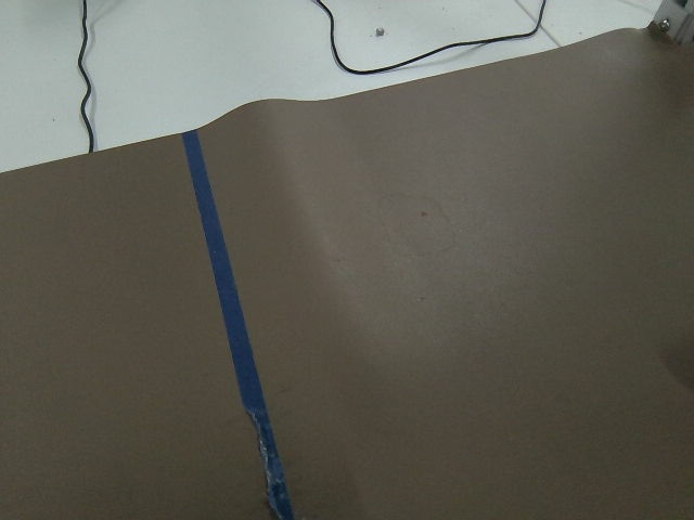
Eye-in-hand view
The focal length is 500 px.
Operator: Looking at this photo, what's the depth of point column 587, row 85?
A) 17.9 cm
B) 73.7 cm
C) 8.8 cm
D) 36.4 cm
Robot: D
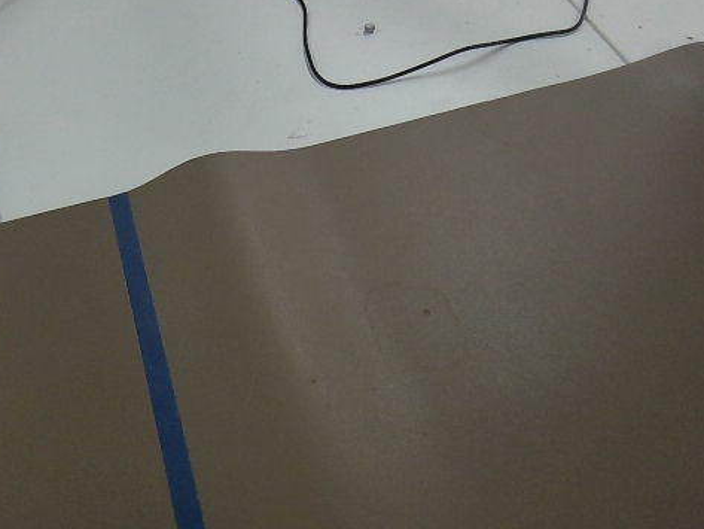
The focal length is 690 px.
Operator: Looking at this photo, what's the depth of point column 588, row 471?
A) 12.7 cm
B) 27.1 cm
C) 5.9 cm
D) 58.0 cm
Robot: B
